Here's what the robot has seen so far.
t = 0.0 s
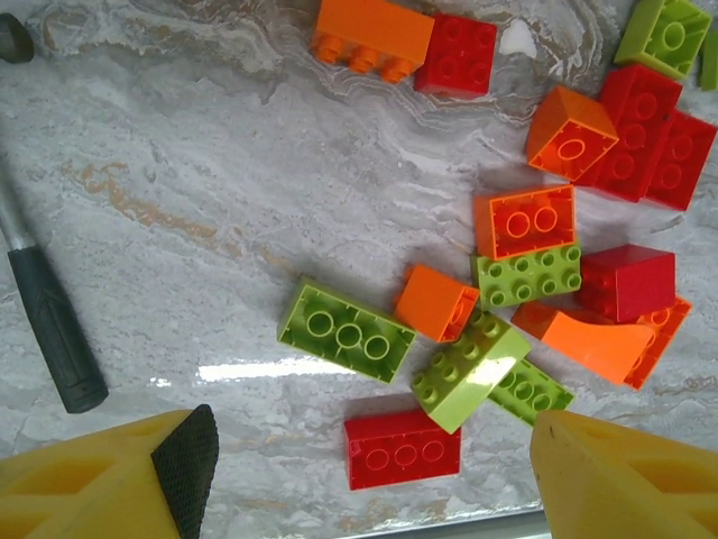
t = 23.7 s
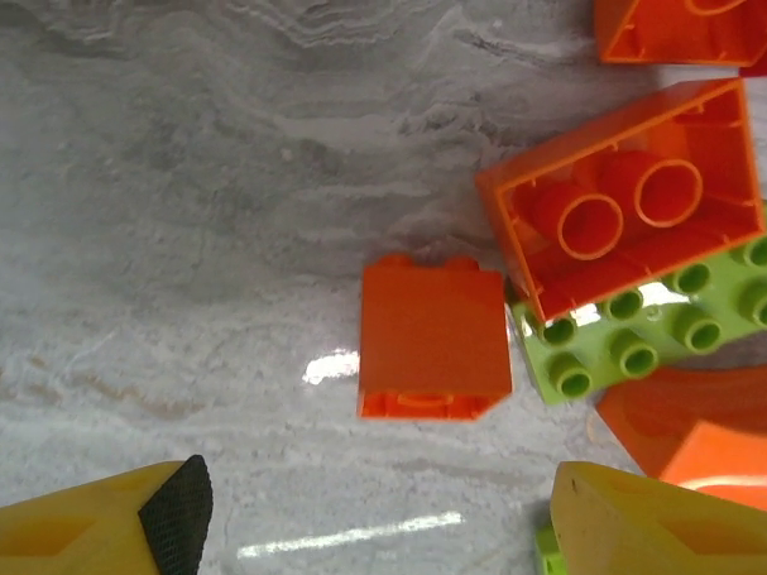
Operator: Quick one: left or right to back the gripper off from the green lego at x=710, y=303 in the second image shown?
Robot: left
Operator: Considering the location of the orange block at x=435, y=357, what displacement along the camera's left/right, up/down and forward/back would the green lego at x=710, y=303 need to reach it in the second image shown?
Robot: left by 6.7cm, then down by 1.1cm, then back by 1.1cm
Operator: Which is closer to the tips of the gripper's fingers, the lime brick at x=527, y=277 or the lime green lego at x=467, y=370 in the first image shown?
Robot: the lime green lego
